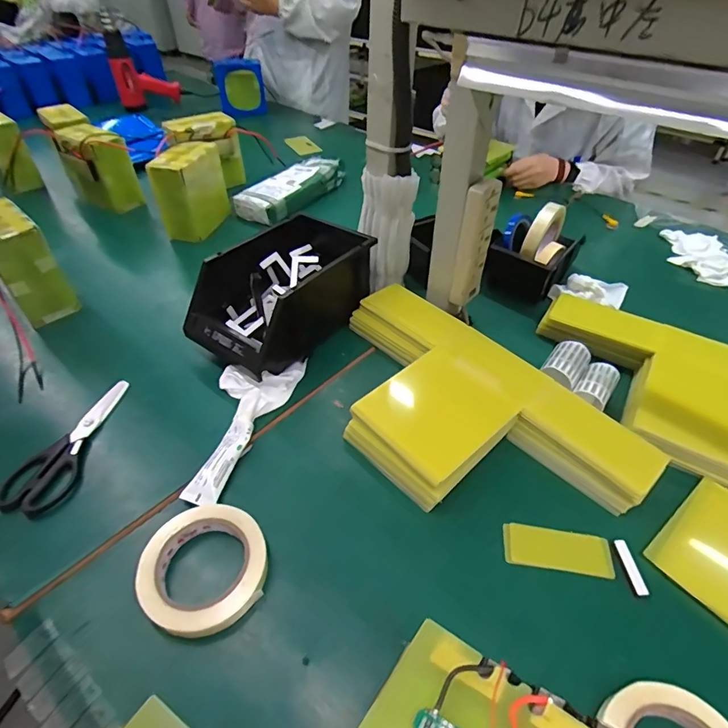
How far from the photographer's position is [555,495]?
1.626 feet

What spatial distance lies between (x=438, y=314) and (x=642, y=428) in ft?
0.913

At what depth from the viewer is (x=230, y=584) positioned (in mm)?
413

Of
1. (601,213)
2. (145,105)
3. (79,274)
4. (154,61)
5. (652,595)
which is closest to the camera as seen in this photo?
(652,595)

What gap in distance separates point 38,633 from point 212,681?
0.155 m

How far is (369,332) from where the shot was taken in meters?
0.659

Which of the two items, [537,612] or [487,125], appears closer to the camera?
[537,612]

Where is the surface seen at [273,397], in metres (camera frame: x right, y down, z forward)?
(-0.115, 0.043, 0.573)

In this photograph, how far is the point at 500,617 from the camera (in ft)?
1.322

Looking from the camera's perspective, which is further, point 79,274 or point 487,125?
point 79,274

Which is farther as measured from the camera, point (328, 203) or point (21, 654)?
point (328, 203)

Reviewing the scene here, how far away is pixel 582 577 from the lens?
0.431 metres

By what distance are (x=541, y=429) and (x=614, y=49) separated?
0.360 metres

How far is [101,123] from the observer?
1.354 m

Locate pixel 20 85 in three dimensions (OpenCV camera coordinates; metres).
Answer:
(-0.937, -0.761, 1.231)

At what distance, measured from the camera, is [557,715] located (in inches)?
11.05

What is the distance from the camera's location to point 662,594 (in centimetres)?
41.7

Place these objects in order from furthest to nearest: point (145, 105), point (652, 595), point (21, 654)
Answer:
point (145, 105) > point (652, 595) > point (21, 654)

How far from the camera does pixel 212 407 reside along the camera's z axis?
1.857 feet

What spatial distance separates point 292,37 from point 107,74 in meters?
0.562

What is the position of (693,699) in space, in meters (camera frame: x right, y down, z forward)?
(0.255, 0.260, 0.349)

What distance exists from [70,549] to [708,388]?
0.729 m

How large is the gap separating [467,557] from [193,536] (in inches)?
10.70
